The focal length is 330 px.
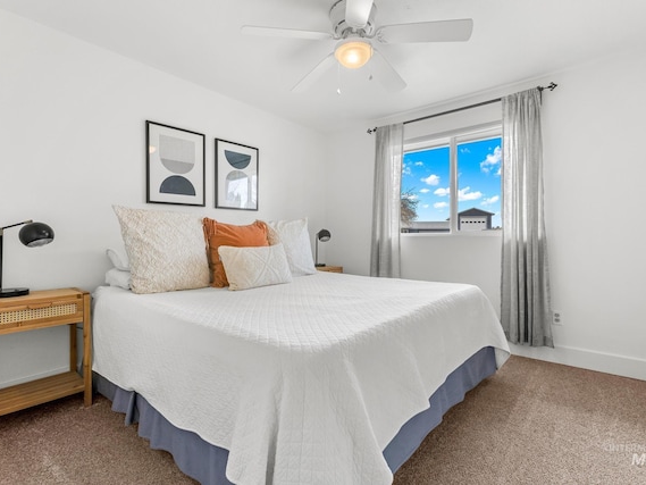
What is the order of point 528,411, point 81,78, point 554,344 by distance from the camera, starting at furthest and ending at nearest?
point 554,344 → point 81,78 → point 528,411

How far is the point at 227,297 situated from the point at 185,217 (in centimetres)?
78

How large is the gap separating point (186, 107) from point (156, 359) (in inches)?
88.5

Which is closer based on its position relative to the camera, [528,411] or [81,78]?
[528,411]

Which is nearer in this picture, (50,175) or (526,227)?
(50,175)

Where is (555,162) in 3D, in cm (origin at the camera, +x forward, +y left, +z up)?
(272, -194, 66)

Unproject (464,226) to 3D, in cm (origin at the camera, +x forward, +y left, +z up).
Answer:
(327, -142, 16)

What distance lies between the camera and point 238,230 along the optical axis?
2.56 meters

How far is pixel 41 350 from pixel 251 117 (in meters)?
2.61

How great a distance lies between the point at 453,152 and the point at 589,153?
1.12m

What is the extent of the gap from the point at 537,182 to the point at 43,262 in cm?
367

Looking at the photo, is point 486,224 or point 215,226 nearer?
point 215,226

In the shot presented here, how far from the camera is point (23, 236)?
1.81 m

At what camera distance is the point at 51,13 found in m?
2.04

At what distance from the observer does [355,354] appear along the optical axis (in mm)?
1122

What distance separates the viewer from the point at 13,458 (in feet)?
5.04

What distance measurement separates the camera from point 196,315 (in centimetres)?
149

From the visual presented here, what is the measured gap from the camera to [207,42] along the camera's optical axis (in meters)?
2.32

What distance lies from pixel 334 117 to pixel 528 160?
2032 mm

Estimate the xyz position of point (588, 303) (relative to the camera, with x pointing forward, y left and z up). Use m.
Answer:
(2.59, -2.11, -0.49)

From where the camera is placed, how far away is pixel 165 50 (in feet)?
7.97

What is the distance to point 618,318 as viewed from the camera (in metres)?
2.48

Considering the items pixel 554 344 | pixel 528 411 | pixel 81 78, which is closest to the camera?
pixel 528 411
